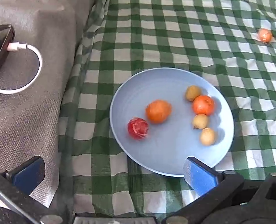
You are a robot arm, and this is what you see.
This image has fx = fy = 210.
the surface at (253,3) range from camera - 54 cm
the surface at (71,91) → the surface at (253,3) length - 61 cm
range to the grey padded armrest at (13,84) - 20 cm
estimated depth of the light blue plate at (122,99) - 34 cm
